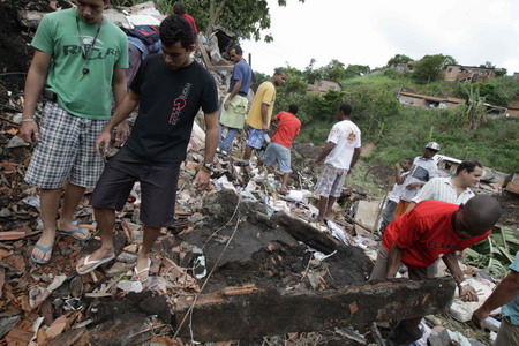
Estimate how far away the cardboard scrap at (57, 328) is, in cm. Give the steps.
Endpoints: (47, 337), (66, 318)
Real size ≈ 18.9 cm
Apparent size = √((66 - 47)² + (337 - 318)²) = 27 px
Focal length ≈ 280 px
Depth = focal length × real size / apparent size = 280 × 18.9 / 27 = 196.0 cm
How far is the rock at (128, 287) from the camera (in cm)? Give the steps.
Endpoints: (117, 287), (142, 285)
Real size ≈ 20.9 cm
Apparent size = √((142 - 117)² + (287 - 285)²) = 25 px
Depth = focal length × real size / apparent size = 280 × 20.9 / 25 = 234.1 cm
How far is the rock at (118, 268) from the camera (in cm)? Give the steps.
Endpoints: (106, 270), (134, 265)
Real size ≈ 24.6 cm
Apparent size = √((134 - 106)² + (270 - 265)²) = 28 px
Depth = focal length × real size / apparent size = 280 × 24.6 / 28 = 246.0 cm
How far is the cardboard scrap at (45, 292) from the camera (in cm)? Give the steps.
Endpoints: (30, 307), (65, 274)
Real size ≈ 36.5 cm
Apparent size = √((65 - 30)² + (307 - 274)²) = 48 px
Depth = focal length × real size / apparent size = 280 × 36.5 / 48 = 212.9 cm
